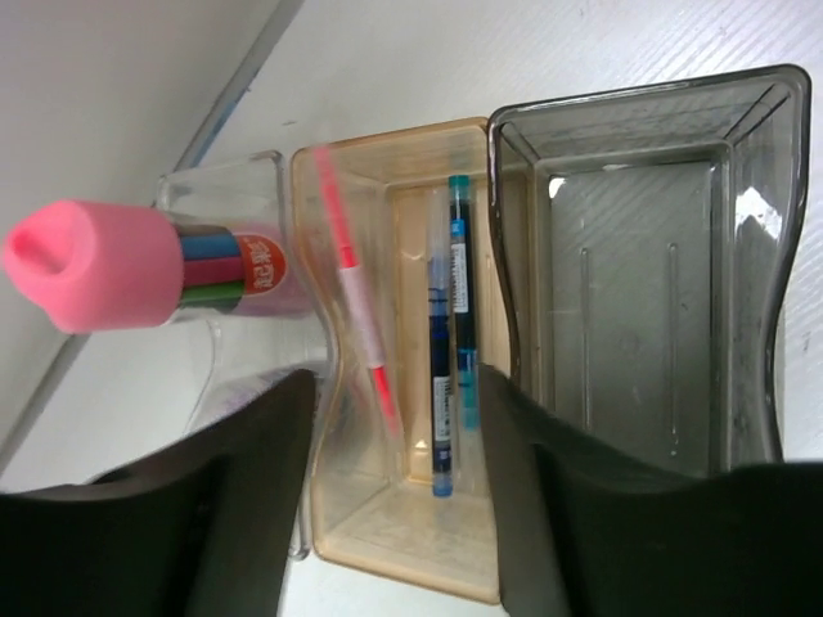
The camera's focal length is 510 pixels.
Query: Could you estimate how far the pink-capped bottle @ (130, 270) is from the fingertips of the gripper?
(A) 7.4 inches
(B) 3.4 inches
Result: (B) 3.4 inches
